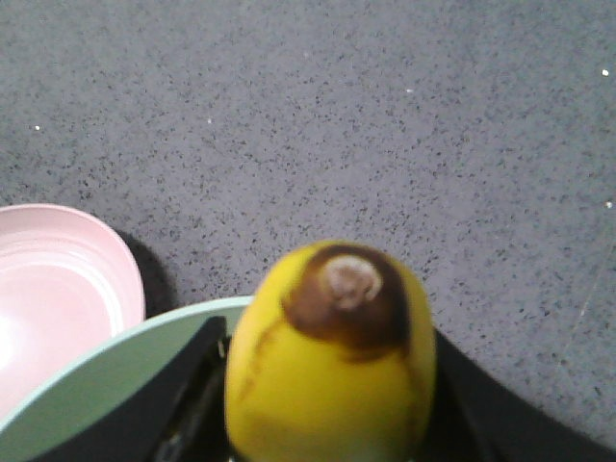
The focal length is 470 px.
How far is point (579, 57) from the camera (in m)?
0.344
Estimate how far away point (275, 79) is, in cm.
37.7
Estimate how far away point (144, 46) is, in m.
0.428
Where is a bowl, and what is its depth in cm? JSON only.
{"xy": [71, 288], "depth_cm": 28.3}
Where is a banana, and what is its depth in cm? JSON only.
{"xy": [332, 363], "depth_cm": 6.8}
